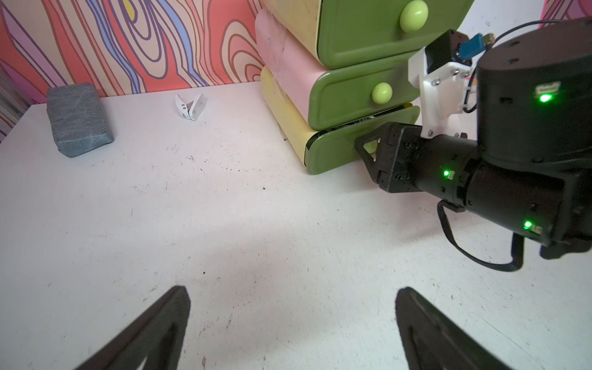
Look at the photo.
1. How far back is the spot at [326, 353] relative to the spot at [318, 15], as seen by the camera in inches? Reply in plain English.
The depth of the spot at [326, 353] exceeds that of the spot at [318, 15] by 1.1 inches.
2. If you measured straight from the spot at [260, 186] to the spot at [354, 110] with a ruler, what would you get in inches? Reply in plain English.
Straight-line distance, the spot at [260, 186] to the spot at [354, 110]: 6.5 inches.
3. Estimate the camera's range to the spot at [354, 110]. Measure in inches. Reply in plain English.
The spot at [354, 110] has a depth from the camera of 10.6 inches.
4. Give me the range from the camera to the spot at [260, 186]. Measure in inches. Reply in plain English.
In this image, the depth of the spot at [260, 186] is roughly 12.3 inches.
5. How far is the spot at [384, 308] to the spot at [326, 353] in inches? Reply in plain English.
Between the spot at [384, 308] and the spot at [326, 353], the distance is 3.0 inches.
